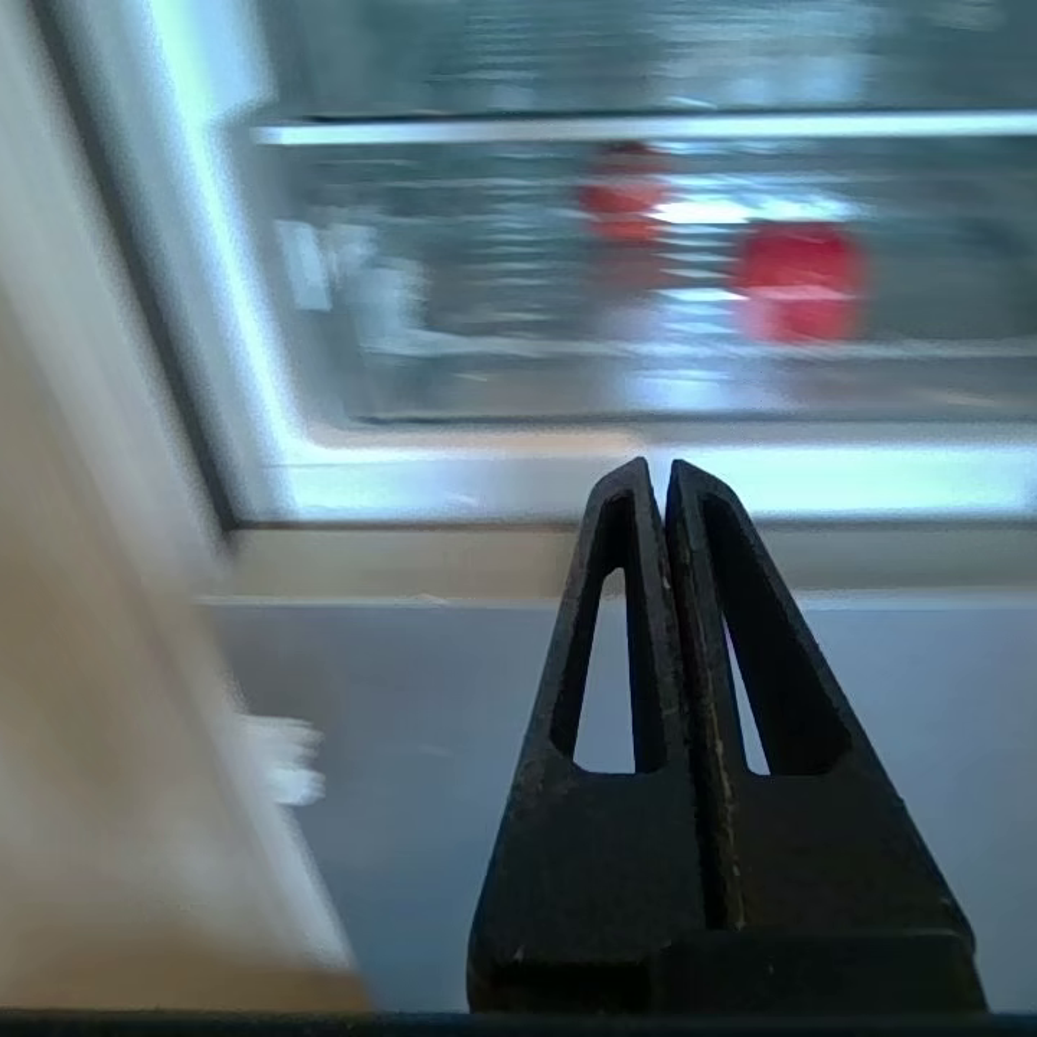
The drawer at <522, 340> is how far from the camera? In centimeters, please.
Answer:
51.6 centimeters
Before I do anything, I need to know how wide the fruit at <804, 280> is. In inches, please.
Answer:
3.0 inches
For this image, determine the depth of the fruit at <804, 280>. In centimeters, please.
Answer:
50.7 centimeters
